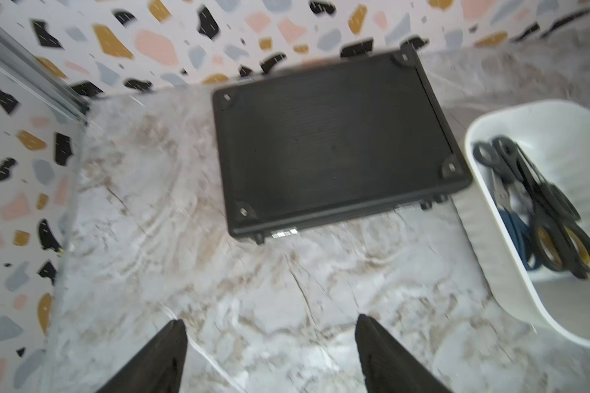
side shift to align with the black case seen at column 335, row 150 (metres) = right: 0.079
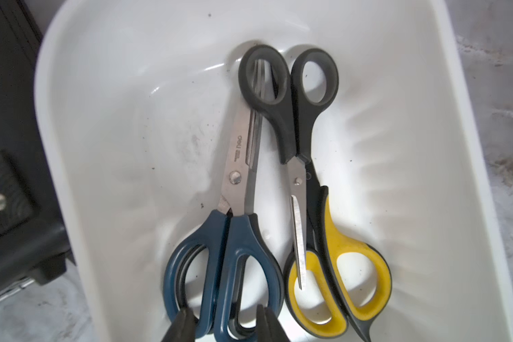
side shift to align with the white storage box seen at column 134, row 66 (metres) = left: 0.049
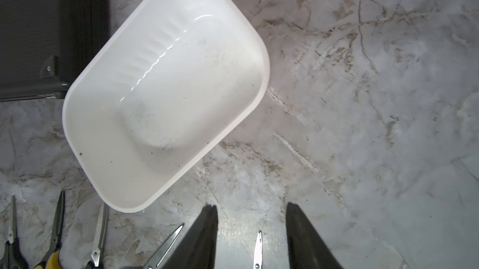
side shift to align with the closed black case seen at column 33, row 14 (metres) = left: 0.288
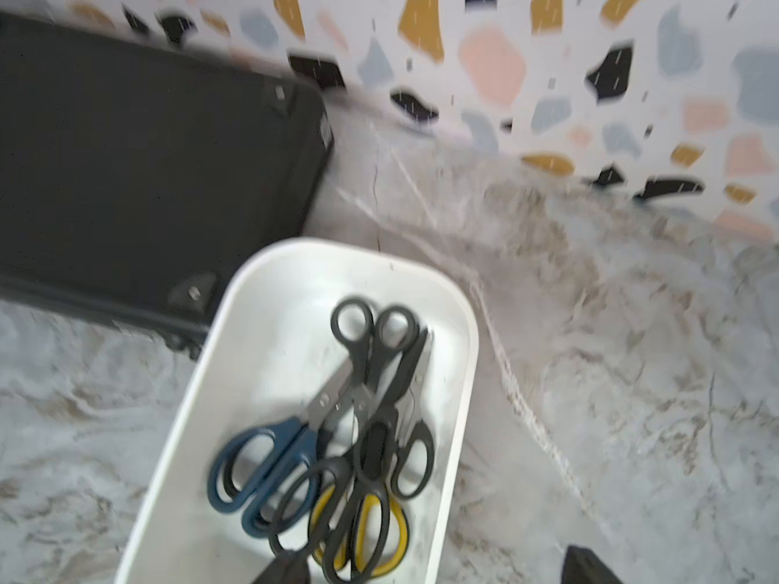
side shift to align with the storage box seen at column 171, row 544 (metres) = left: 0.163
